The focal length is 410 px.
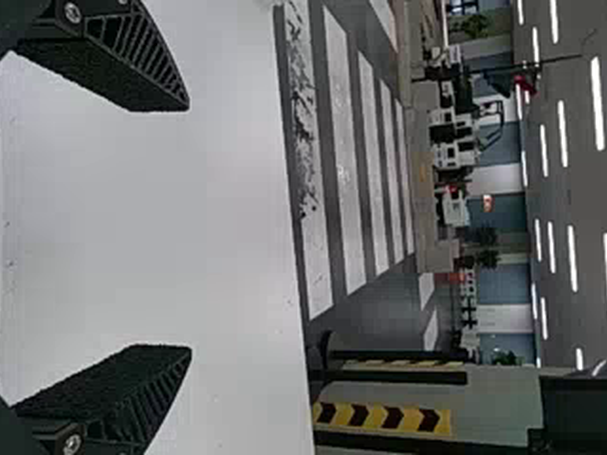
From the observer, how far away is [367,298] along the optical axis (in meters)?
3.654

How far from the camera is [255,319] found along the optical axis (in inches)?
19.75

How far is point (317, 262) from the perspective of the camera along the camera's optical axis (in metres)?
2.678

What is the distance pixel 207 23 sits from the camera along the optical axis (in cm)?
45.2

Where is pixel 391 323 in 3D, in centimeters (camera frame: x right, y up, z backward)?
(98.2, -106.0, -449.1)

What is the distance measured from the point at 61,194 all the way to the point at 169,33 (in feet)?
0.638

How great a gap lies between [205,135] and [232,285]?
0.164m

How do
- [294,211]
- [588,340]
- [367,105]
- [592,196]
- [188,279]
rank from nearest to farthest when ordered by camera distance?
[188,279] < [294,211] < [367,105] < [592,196] < [588,340]

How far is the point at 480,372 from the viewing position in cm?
262.0

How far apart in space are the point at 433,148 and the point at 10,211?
357.93 inches

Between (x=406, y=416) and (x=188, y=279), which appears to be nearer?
(x=188, y=279)

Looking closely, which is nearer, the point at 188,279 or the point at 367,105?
the point at 188,279

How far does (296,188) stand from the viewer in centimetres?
246.8

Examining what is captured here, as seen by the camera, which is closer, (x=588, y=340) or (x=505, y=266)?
(x=588, y=340)

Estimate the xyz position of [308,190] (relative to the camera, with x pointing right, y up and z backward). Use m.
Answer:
(0.037, 0.234, -2.608)

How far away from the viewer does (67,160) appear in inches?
11.74

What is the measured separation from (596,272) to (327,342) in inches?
214.05

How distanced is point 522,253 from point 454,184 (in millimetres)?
3327

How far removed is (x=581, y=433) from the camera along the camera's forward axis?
3.955 feet

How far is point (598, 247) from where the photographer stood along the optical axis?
18.724 feet

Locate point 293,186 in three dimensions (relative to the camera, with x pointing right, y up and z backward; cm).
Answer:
(-5.4, 23.8, -241.3)

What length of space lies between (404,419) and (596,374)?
1037mm

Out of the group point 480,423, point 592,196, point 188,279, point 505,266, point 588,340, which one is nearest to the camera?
point 188,279
